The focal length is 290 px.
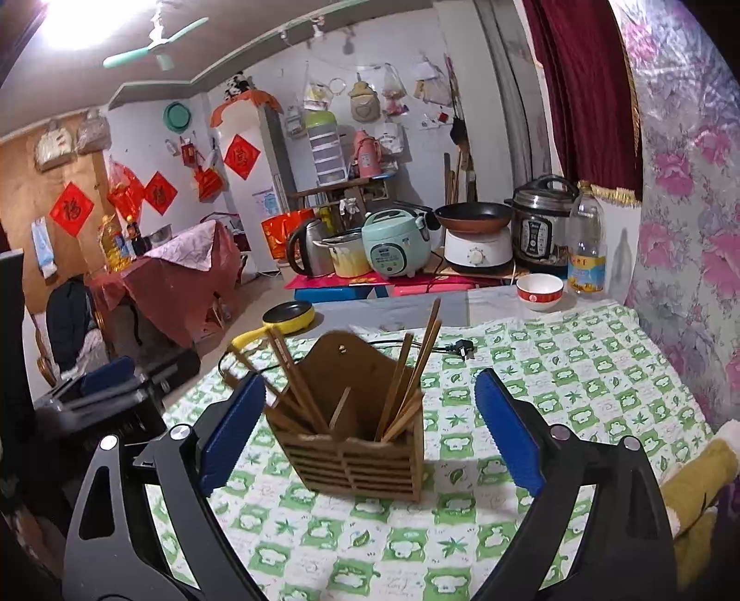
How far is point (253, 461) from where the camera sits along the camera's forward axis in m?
0.338

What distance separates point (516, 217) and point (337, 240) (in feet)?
1.971

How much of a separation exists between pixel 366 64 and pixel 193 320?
93.49 inches

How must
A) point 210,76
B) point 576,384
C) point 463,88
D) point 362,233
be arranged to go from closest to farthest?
point 576,384
point 362,233
point 463,88
point 210,76

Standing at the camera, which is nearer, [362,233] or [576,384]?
[576,384]

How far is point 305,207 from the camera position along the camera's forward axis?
7.510 feet

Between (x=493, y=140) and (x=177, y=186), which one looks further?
(x=177, y=186)

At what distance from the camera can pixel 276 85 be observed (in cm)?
203.2

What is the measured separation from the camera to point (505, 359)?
45.4 cm

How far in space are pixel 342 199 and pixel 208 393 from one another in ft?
6.025

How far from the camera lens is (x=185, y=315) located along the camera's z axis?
4.861 ft

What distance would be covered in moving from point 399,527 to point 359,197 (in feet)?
6.572

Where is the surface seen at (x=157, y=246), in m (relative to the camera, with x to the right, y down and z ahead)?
(-1.288, -0.299, 1.355)

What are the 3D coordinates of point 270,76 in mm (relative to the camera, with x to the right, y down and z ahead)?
(-946, -2090, 1989)

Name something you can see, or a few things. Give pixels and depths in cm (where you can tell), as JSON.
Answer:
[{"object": "slatted wooden utensil holder", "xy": [366, 463], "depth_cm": 23.9}, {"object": "green-checked tablecloth", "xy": [555, 370], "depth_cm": 39.0}, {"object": "floral wall", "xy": [685, 231]}]

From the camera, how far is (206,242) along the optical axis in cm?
163.5

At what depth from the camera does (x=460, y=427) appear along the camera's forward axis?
0.347 meters

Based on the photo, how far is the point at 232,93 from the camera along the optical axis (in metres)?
1.846
